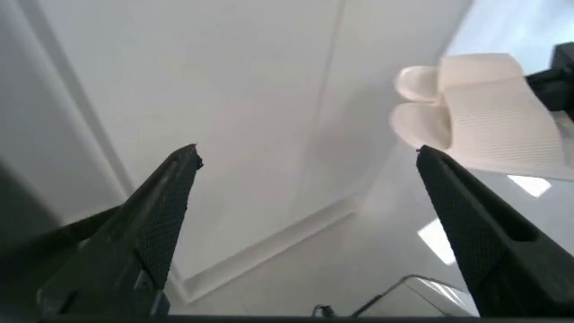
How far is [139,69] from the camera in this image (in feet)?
0.857

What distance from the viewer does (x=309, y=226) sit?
855mm

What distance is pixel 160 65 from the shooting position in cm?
26.5

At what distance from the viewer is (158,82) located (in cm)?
27.8

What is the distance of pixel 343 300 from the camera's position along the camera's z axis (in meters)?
0.771
